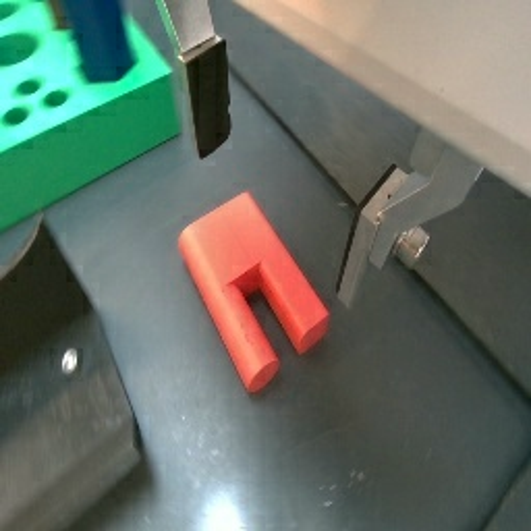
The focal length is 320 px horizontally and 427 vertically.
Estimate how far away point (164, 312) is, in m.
0.23
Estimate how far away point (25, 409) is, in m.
0.20
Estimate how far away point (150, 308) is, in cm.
23.6
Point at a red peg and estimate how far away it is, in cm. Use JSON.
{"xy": [233, 252], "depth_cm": 22.9}
